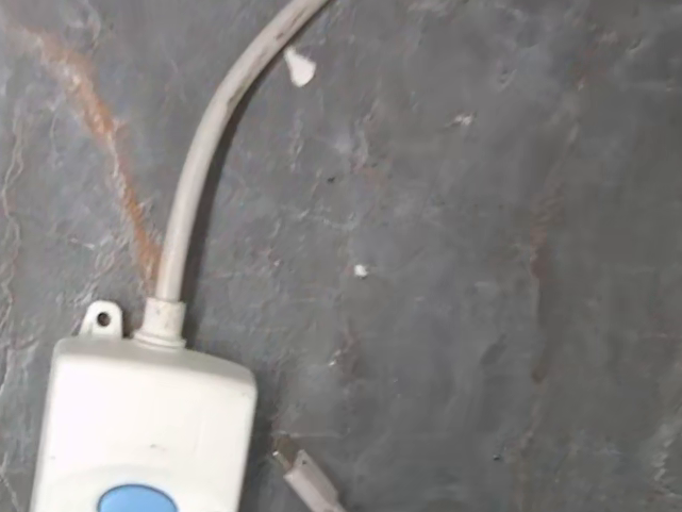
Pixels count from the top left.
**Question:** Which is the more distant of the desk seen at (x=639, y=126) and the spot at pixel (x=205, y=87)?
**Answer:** desk seen at (x=639, y=126)

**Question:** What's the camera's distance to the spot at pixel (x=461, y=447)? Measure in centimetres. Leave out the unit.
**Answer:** 22.4

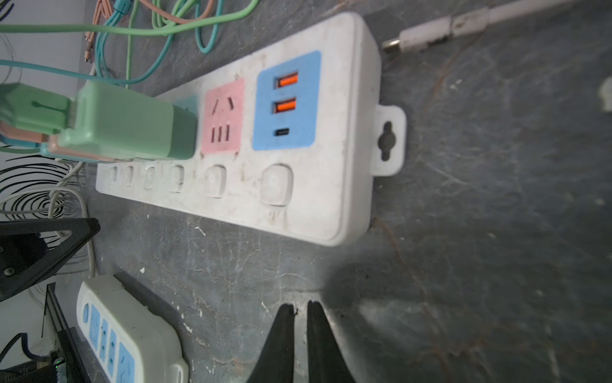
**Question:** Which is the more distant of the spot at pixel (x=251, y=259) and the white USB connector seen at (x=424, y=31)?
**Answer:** spot at pixel (x=251, y=259)

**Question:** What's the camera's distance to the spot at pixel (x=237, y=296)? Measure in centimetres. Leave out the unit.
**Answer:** 13.9

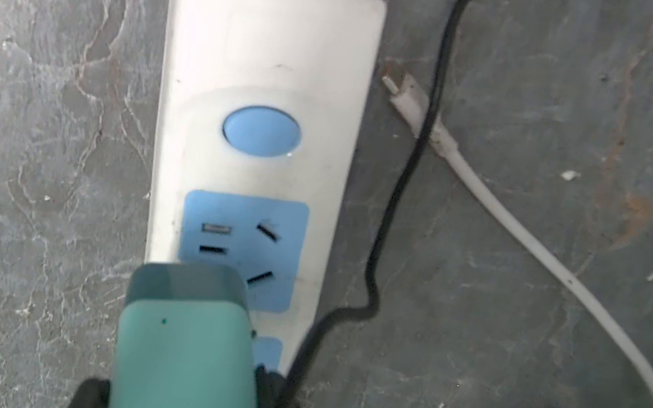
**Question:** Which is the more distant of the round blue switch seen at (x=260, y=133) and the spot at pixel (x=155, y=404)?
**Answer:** round blue switch seen at (x=260, y=133)

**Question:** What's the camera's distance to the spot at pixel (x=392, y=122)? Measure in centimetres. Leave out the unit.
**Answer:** 16.3

